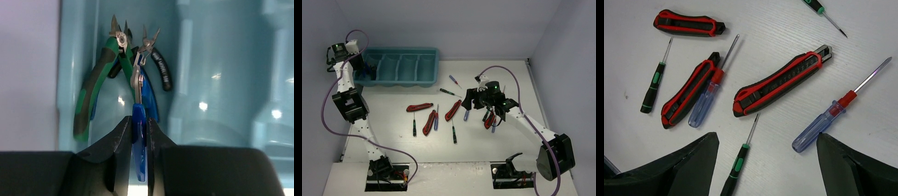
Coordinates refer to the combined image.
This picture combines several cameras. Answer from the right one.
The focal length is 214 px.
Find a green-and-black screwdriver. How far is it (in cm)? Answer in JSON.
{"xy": [737, 170], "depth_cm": 30.7}
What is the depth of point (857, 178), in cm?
8.0
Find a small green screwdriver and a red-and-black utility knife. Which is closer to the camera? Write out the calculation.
Small green screwdriver: at (653, 84), depth ≈ 38.3 cm
Red-and-black utility knife: at (781, 81), depth ≈ 28.7 cm
Depths: 28.7 < 38.3
Closer to the camera: red-and-black utility knife
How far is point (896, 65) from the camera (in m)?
0.25
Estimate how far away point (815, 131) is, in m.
0.26
